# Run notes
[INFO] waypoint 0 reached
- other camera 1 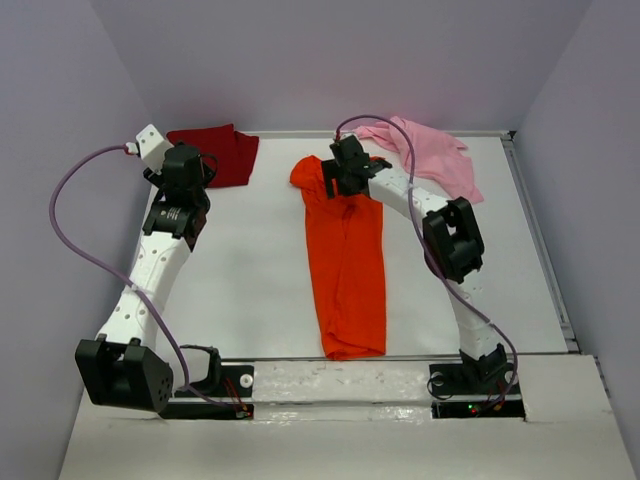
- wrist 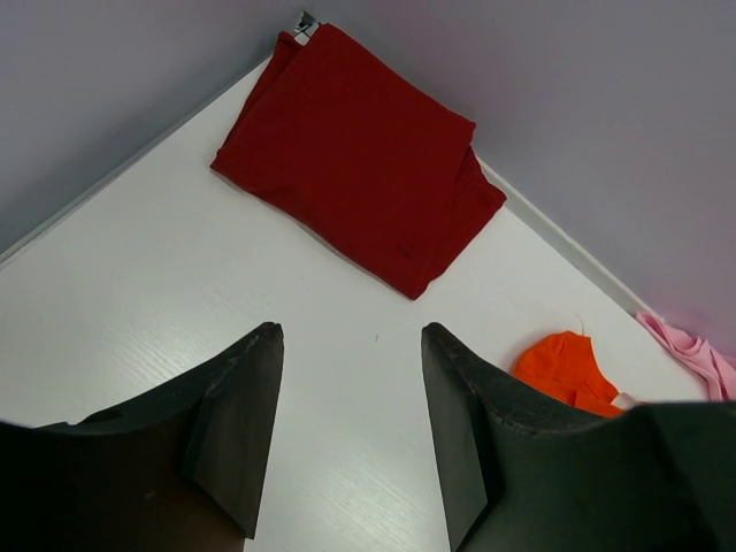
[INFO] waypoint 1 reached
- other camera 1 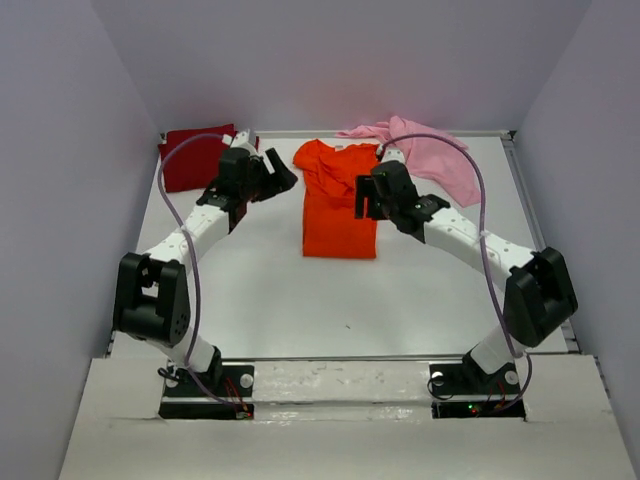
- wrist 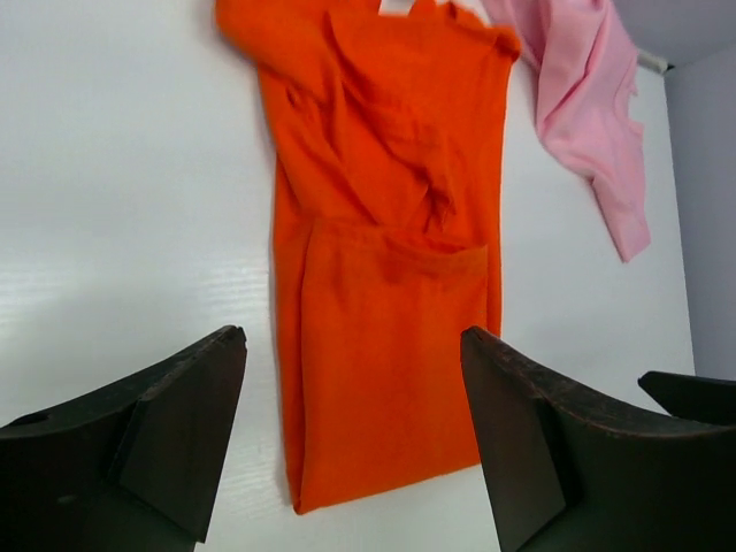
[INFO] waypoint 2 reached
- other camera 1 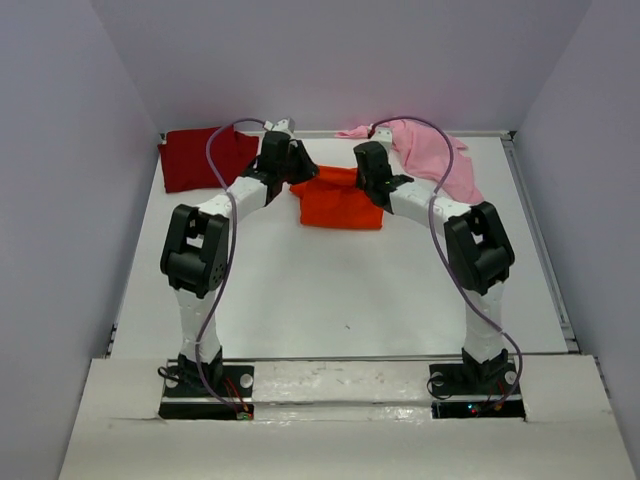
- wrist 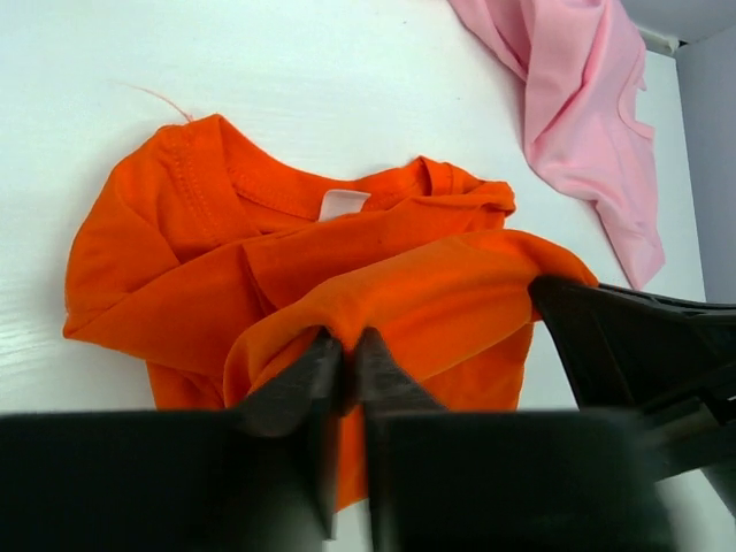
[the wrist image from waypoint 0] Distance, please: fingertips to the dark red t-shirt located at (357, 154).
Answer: approx. 35.6 cm
